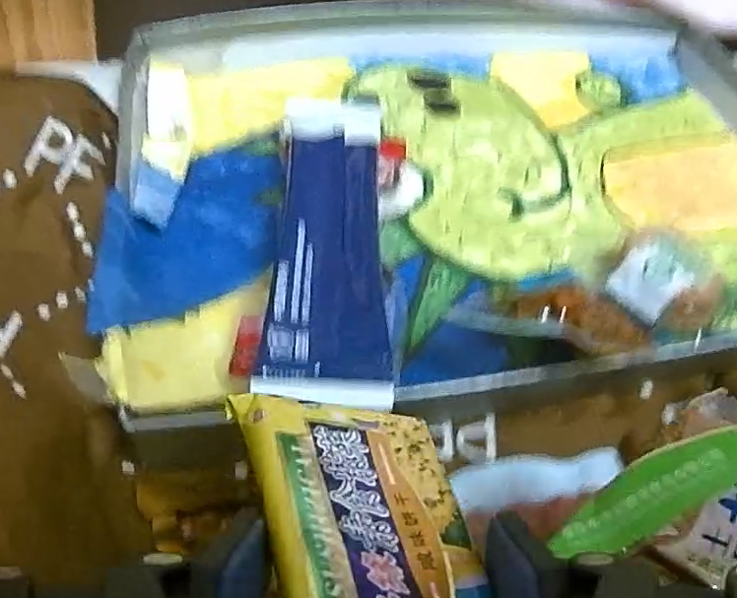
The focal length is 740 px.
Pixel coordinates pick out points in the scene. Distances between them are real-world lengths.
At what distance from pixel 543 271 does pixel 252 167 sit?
145 mm

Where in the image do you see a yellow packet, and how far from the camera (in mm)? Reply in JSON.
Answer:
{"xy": [374, 556], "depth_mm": 138}

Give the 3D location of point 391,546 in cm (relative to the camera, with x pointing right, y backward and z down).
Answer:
(0.5, -14.0, 4.9)

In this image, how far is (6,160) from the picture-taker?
0.940 feet

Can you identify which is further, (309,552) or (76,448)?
(76,448)

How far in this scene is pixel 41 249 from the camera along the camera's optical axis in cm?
28.5

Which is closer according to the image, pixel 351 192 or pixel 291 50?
pixel 351 192

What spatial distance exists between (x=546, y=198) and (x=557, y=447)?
13.6cm

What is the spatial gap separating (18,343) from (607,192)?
0.912ft

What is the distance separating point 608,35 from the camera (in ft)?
1.417

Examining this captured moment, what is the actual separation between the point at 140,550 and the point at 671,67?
424 mm

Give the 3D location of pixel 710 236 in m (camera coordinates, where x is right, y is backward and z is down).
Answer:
(0.169, -0.333, -0.033)

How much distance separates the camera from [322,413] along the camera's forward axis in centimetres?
16.6

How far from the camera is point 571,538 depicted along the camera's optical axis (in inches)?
6.03

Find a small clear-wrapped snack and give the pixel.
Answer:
[640,285]

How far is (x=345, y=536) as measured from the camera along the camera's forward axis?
140 mm

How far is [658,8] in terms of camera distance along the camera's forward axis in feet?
1.387

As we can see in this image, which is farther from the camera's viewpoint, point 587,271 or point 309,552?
point 587,271

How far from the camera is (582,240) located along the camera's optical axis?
32.6 centimetres

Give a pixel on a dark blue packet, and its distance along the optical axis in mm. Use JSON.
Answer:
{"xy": [330, 260], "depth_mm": 261}
